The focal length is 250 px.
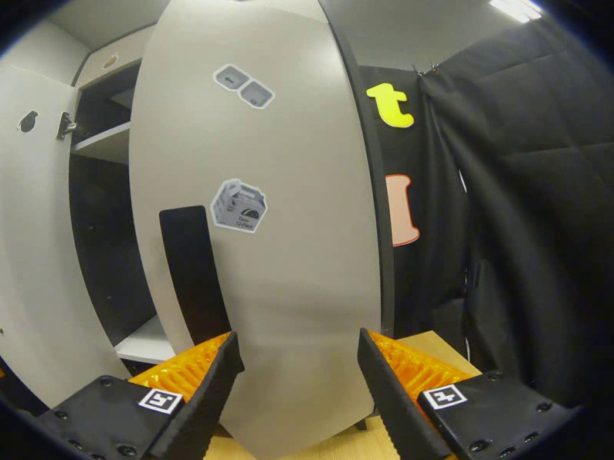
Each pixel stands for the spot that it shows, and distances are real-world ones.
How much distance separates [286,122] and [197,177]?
0.371 feet

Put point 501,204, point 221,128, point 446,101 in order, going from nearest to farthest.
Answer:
point 221,128 → point 501,204 → point 446,101

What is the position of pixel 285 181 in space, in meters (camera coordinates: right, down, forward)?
(-0.021, -0.055, 0.244)

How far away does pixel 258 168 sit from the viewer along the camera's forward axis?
0.236 meters

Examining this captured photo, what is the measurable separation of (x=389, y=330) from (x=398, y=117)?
3.190 ft

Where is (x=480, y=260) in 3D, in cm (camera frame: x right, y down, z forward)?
(71.9, 13.8, 83.6)

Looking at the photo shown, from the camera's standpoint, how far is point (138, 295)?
457 mm

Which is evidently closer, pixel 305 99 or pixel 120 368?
pixel 305 99

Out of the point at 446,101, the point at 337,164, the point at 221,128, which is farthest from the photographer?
the point at 446,101

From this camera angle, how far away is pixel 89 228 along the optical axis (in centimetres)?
32.1

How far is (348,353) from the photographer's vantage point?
282 mm

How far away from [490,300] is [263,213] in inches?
38.82

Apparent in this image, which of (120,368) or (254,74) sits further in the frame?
(120,368)

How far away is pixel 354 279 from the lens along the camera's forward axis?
0.895 ft

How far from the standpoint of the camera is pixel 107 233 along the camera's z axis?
1.251 ft

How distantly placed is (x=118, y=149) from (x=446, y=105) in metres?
1.167

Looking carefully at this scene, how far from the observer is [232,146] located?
0.227 metres

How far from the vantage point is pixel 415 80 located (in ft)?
3.047

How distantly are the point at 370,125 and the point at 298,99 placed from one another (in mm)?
91

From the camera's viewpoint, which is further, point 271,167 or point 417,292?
point 417,292

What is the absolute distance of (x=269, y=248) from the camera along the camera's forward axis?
24.6cm

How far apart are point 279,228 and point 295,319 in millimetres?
117

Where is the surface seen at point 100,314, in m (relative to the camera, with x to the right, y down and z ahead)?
(-0.372, 0.172, 0.303)
